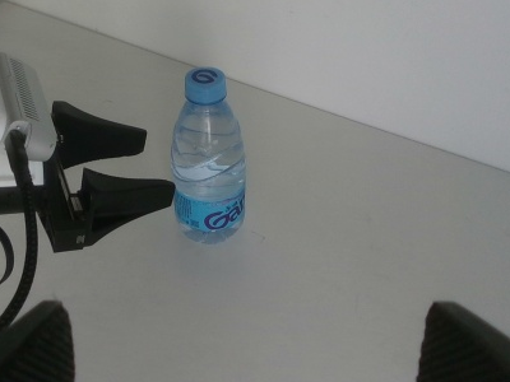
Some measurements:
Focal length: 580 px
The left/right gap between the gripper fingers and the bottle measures 0.7 in to the left.
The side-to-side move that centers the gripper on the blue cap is 0.7 in to the left.
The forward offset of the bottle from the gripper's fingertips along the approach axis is 13.7 in.
